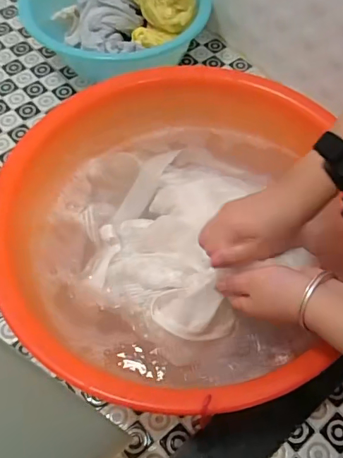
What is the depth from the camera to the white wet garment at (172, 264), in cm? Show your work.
Edges: (201, 153), (171, 335)
True span parallel to the image plane ≈ 23.0 cm
Span in pixels = sqrt((201 - 171)^2 + (335 - 153)^2) = 184 px
Focal length ≈ 430 px
Distance = focal length * true span / span in pixels = 430 * 23.0 / 184 = 53.8 cm
